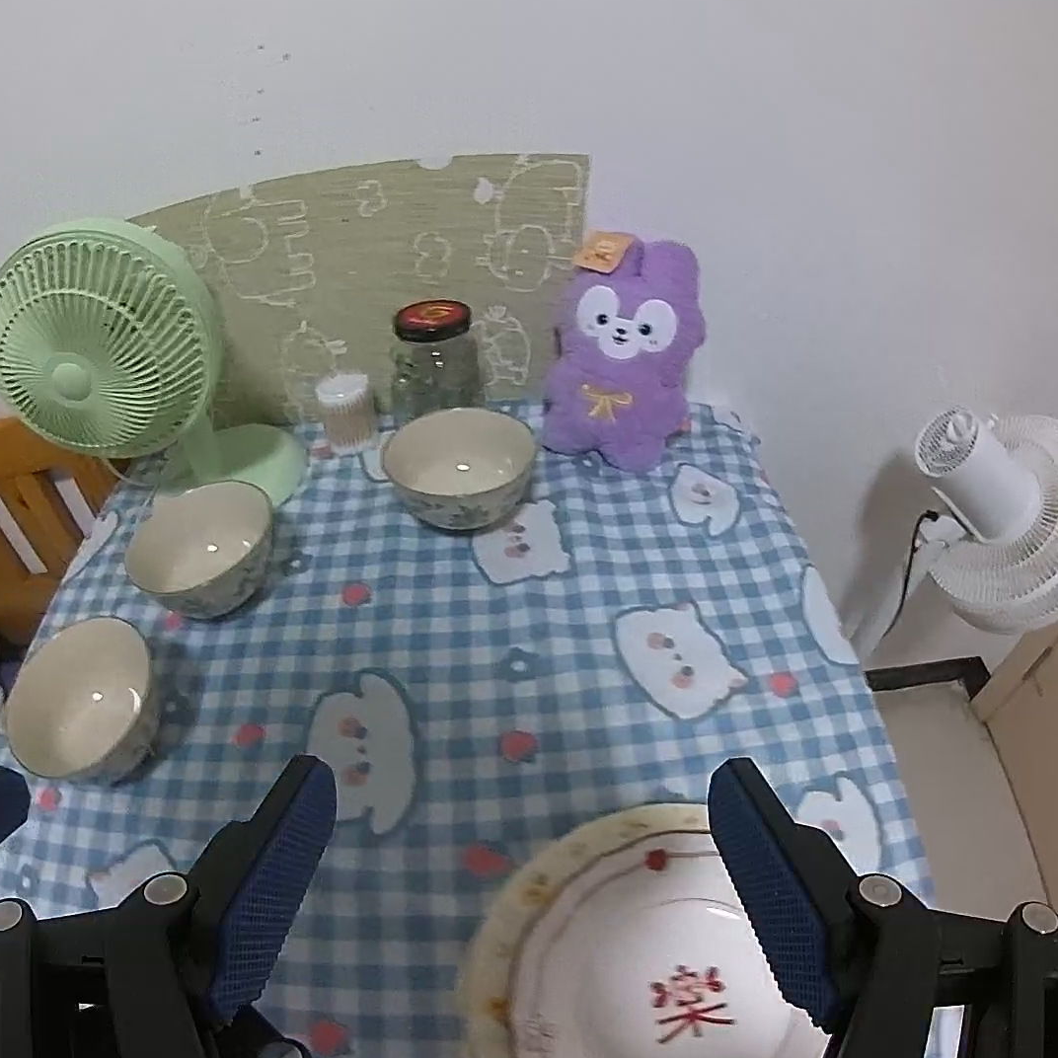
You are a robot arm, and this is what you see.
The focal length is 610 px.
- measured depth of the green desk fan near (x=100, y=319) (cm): 30
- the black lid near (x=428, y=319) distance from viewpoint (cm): 49
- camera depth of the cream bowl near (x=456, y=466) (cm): 51
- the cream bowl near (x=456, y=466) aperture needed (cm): 12
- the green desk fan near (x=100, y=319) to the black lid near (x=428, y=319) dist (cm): 28
